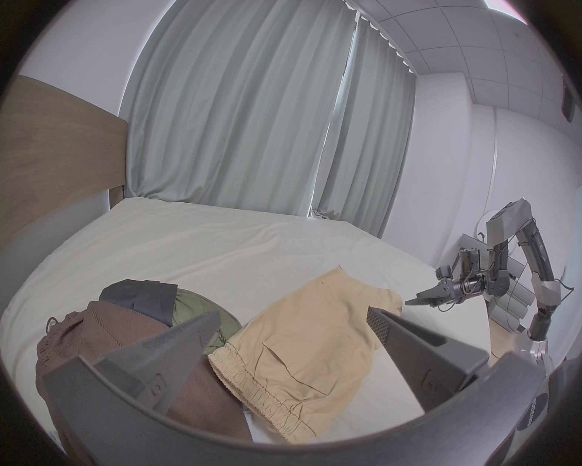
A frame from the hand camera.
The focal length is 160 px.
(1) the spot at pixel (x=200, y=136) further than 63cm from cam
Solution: yes
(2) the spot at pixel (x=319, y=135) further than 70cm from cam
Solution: yes
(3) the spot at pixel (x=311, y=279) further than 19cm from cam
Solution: yes
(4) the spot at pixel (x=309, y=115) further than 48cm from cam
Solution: yes
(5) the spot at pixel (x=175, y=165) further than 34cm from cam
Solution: yes
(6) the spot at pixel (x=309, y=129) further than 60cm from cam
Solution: yes
